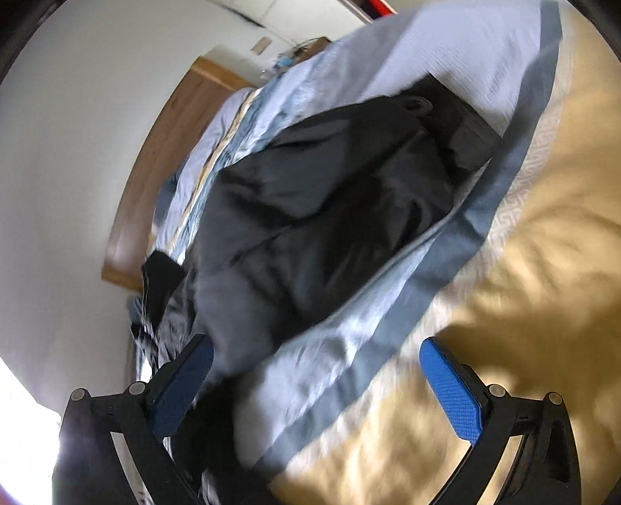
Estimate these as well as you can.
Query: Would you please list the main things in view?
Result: A black cloth item lies on a bed with grey, white and gold bedding, with a wooden headboard, a pale wall and two gripper fingers with blue pads also visible.
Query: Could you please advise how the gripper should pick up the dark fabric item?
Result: Pinch a raised fold and lift gently.
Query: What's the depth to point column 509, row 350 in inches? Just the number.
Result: 2.8
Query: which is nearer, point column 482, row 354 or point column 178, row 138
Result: point column 482, row 354
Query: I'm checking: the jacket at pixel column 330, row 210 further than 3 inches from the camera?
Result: yes
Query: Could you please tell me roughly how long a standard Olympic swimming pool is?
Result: A standard Olympic swimming pool is 50 metres long.
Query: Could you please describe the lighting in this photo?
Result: The lighting is uneven, with a very bright, washed-out patch at the lower left and soft shadows across the bedding.
